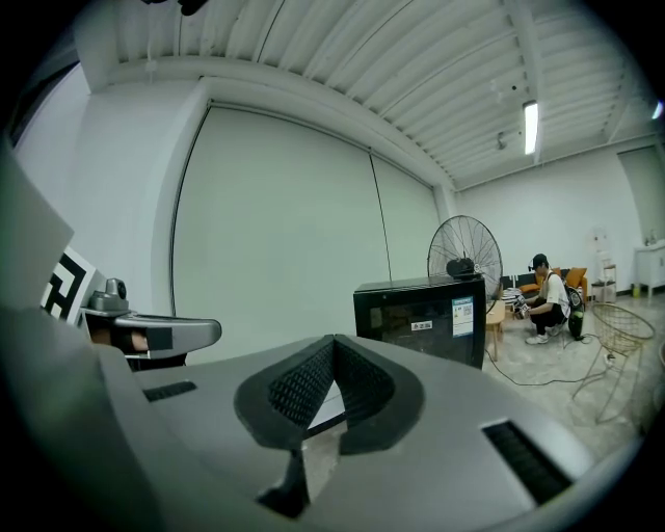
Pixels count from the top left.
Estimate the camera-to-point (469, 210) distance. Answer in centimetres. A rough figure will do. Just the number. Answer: 278
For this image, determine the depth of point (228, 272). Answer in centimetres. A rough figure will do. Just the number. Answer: 82
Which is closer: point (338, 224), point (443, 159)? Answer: point (338, 224)
